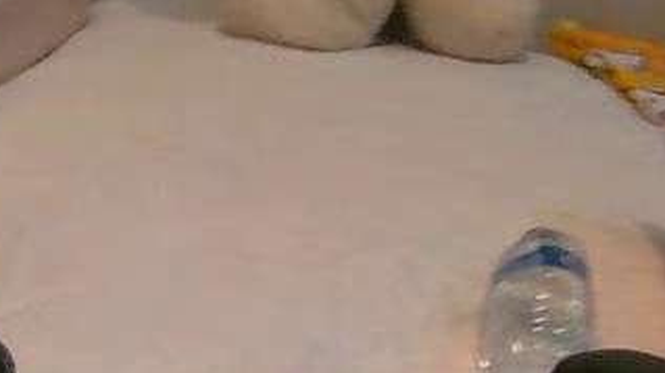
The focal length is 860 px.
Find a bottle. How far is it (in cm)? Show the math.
Position in the image: (532, 328)
Edges: (480, 327), (594, 341)
Size in the image = sqrt((594 - 480)^2 + (341 - 327)^2) = 115 px
True size ≈ 6.5 cm
Depth = focal length * true size / size in the image = 860 * 6.5 / 115 = 48.6 cm
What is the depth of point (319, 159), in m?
0.824
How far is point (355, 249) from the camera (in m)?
0.649
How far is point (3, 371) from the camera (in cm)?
10.0
